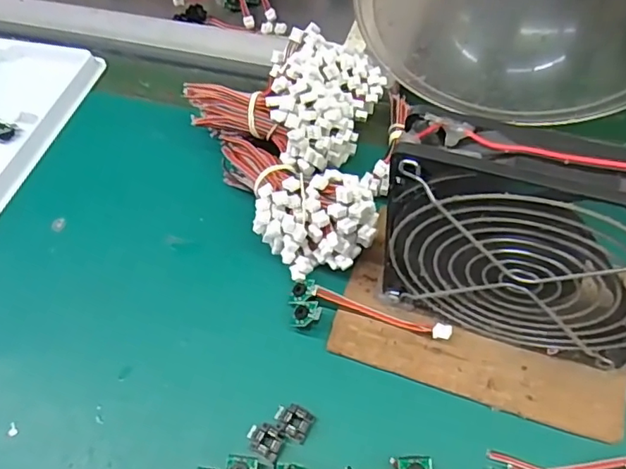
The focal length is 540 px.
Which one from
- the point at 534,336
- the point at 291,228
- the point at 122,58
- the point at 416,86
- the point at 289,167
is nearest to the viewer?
the point at 534,336

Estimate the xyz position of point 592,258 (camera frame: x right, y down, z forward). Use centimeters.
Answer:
(10.5, 0.9, 20.3)

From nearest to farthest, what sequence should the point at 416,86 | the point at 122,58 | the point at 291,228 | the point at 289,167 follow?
the point at 291,228 → the point at 289,167 → the point at 416,86 → the point at 122,58

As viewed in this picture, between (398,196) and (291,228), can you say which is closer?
(398,196)

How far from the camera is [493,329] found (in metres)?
0.272

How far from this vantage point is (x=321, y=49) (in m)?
0.344

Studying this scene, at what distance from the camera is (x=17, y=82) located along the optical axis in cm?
43.8

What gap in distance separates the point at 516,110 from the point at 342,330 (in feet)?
0.624

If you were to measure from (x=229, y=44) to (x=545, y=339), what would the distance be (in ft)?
1.052

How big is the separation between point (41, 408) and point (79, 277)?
0.077 metres

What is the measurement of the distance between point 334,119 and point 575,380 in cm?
18.8

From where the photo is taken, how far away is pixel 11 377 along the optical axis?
0.969 ft

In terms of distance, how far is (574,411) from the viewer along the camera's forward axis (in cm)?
25.8

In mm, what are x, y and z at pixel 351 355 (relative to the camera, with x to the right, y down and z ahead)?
(20, 63, 282)

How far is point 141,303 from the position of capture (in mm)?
311

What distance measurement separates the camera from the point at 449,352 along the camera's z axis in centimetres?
27.8

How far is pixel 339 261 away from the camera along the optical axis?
29.2cm

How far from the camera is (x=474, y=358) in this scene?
27.5cm

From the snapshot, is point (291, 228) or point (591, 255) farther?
point (291, 228)

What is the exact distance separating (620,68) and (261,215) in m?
0.218

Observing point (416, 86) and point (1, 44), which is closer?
point (416, 86)

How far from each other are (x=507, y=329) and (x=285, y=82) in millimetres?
184

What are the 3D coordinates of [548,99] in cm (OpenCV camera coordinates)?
(14.8, -8.5, 34.2)
